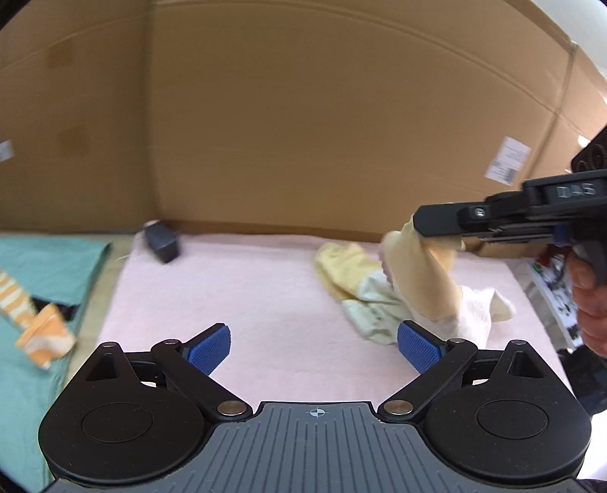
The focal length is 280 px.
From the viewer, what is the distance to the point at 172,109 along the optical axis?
0.977 ft

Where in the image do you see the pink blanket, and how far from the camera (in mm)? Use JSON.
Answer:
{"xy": [247, 303], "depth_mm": 408}

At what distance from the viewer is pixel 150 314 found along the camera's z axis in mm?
359

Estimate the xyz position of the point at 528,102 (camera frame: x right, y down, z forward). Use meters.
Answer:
(0.363, -0.269, 0.319)

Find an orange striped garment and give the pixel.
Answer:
[42,334]

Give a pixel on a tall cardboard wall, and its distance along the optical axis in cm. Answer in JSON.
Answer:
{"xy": [304, 114], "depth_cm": 33.3}

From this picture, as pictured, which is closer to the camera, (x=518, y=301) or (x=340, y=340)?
(x=340, y=340)

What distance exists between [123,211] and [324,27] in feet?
1.394

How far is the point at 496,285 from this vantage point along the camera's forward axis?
538 millimetres

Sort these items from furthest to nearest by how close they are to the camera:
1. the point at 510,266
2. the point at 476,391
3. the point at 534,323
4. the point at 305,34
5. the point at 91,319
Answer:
1. the point at 510,266
2. the point at 534,323
3. the point at 91,319
4. the point at 305,34
5. the point at 476,391

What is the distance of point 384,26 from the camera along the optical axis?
0.251 metres

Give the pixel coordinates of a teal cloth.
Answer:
(49, 266)

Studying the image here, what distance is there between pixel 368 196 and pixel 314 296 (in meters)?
0.182

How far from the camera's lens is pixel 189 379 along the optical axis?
0.070 meters

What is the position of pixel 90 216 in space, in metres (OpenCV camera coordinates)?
(-0.418, -0.081, 0.398)

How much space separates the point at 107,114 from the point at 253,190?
0.265m

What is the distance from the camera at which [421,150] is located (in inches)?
15.23

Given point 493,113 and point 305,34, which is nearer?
point 305,34

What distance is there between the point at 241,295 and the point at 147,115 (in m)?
0.300

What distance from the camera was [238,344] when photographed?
35.9 cm

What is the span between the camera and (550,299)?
528 mm
